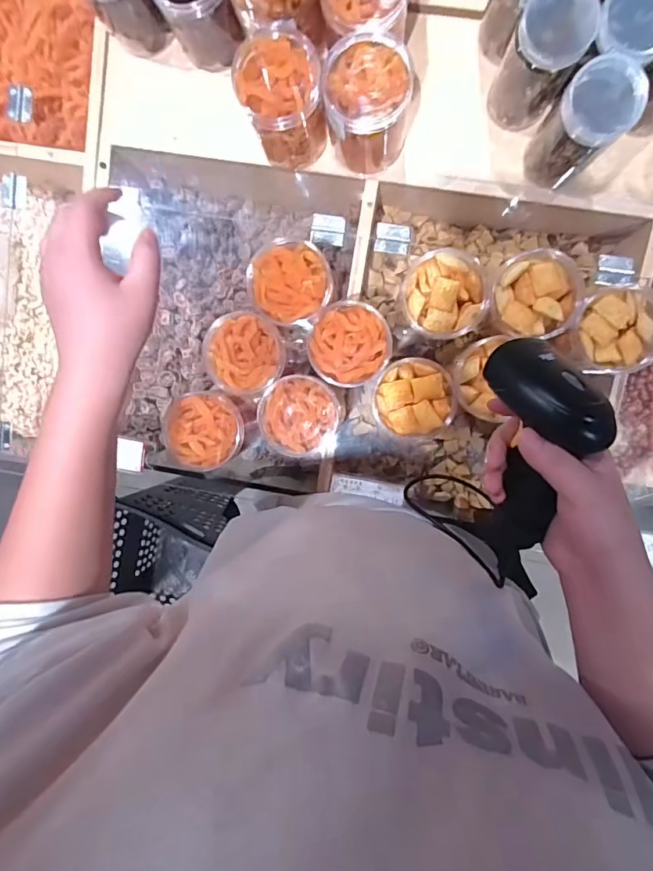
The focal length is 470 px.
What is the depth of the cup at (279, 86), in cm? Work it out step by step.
Edge pixels: (254, 31), (318, 159)
Real size ≈ 15.1 cm
Size in the image = √((318 − 254)² + (159 − 31)²) = 143 px
Depth = focal length × real size / size in the image = 470 × 15.1 / 143 = 49.6 cm
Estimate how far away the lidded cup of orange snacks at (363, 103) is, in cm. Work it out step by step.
Edge pixels: (369, 32), (369, 175)
Real size ≈ 14.9 cm
Size in the image = 175 − 32 = 143 px
Depth = focal length × real size / size in the image = 470 × 14.9 / 143 = 49.0 cm
